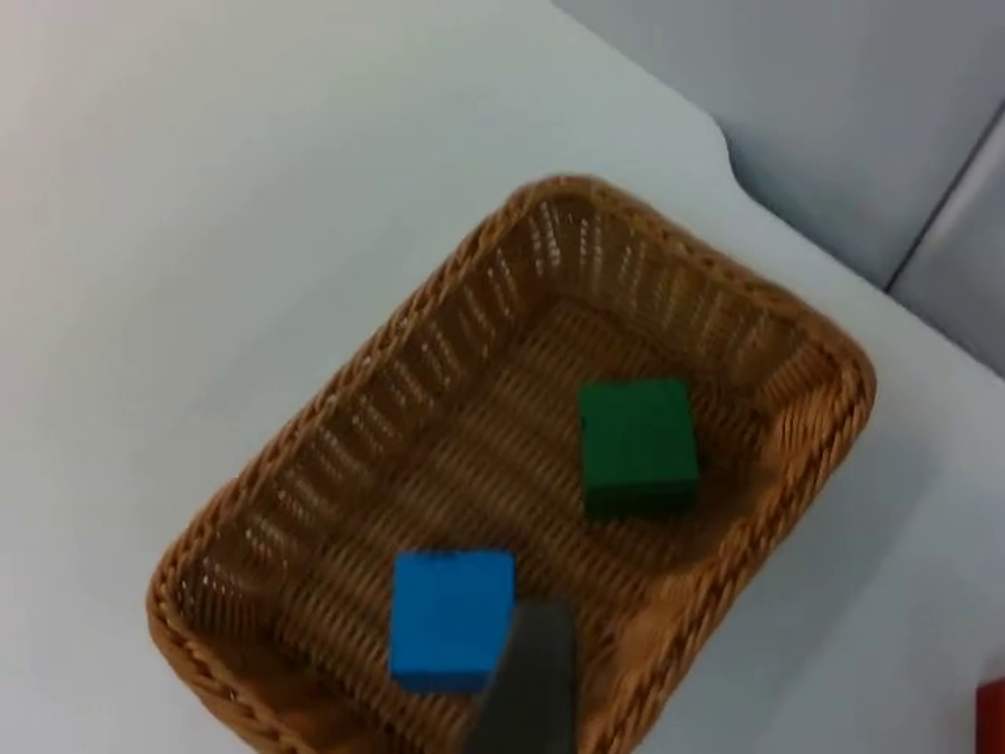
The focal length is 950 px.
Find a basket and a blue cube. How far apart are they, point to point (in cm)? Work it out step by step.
Basket: at (349, 391), depth ~ 42.8 cm
Blue cube: at (451, 618), depth ~ 38.5 cm
Offset across the image ~ 10.3 cm
Depth offset = 42.8 - 38.5 = 4.3 cm
Distance = sqrt(offset across the image**2 + depth offset**2) = sqrt(10.3**2 + 4.3**2) = 11.2 cm
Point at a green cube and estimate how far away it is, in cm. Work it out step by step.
Position in the image: (639, 448)
Edges: (635, 378), (643, 513)
Apparent size = sqrt((643 - 635)**2 + (513 - 378)**2) = 135 px
Physical size ~ 6.3 cm
Distance = focal length * physical size / apparent size = 950 * 6.3 / 135 = 44.3 cm
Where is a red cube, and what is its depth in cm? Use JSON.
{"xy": [993, 715], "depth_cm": 39.9}
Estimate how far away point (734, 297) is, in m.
0.446
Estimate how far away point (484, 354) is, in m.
0.484
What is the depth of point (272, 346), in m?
0.512
